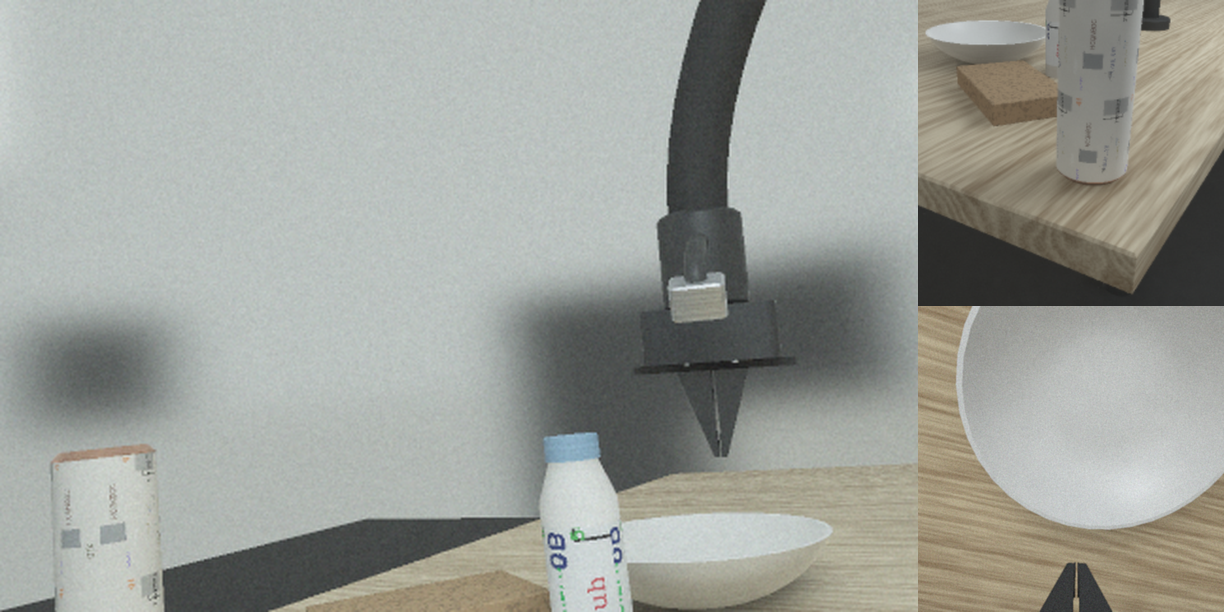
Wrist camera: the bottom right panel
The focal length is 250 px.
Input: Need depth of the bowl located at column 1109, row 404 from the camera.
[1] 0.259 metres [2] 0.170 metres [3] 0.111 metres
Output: 2
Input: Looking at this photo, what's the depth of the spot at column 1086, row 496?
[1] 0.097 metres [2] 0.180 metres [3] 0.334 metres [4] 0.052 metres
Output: 2
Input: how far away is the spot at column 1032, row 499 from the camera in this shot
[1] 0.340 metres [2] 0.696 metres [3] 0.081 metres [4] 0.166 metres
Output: 4
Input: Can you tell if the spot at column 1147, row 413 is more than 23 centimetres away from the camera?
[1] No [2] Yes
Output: 1
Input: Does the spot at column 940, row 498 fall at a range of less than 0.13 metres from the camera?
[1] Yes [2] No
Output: 2
